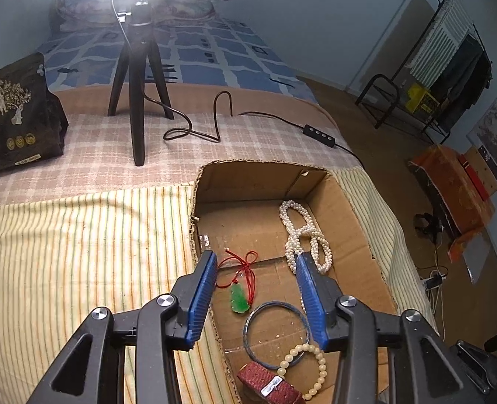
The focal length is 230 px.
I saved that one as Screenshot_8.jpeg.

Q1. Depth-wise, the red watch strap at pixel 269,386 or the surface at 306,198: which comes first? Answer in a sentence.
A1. Pretty sure it's the red watch strap at pixel 269,386.

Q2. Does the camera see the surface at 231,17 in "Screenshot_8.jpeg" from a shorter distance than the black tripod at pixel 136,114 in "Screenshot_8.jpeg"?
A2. No.

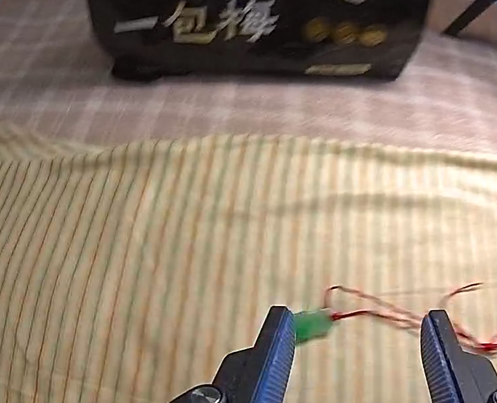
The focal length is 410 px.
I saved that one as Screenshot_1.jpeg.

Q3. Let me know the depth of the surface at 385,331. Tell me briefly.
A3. Close to 19.4 cm.

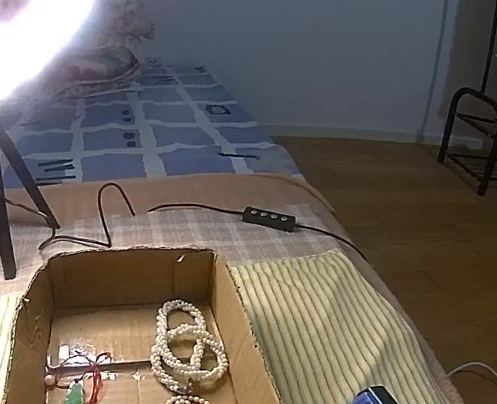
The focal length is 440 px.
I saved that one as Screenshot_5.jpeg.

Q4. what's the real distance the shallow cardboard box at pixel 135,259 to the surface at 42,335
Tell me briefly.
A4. approx 11.0 cm

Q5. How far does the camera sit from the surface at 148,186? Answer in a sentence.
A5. The depth is 64.8 cm.

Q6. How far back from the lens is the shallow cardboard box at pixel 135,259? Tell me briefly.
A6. Close to 39.1 cm.

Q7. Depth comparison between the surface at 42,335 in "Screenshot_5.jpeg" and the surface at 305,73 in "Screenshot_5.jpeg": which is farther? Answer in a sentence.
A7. The surface at 305,73 in "Screenshot_5.jpeg" is further.

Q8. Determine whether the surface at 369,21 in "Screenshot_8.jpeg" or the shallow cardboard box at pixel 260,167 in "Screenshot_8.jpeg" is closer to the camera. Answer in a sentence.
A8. The closer one is the shallow cardboard box at pixel 260,167 in "Screenshot_8.jpeg".

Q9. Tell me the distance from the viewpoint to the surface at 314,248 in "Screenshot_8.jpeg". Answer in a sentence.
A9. The camera is 25.7 cm from the surface at 314,248 in "Screenshot_8.jpeg".

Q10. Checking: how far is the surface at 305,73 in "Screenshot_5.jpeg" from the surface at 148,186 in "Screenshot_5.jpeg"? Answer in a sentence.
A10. I get 138.3 cm.

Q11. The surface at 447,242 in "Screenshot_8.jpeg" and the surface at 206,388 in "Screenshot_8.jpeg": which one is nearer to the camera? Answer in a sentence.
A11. The surface at 206,388 in "Screenshot_8.jpeg" is nearer.

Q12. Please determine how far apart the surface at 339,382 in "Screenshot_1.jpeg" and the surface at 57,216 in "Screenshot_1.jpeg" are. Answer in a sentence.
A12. The distance is about 18.3 cm.

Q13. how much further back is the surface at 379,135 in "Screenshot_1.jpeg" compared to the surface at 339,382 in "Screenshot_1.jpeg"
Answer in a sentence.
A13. The surface at 379,135 in "Screenshot_1.jpeg" sits 8.6 cm further back.

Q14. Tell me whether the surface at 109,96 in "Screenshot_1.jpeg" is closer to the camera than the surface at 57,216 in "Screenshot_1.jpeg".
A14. No.

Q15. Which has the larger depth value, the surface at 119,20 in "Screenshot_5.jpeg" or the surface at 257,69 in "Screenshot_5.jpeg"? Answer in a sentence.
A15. The surface at 257,69 in "Screenshot_5.jpeg" is the more distant one.

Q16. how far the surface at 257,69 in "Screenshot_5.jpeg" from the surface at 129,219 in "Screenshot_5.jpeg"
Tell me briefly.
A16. Around 137.3 cm, point to point.

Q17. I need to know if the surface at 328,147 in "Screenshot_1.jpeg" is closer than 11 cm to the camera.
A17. No.

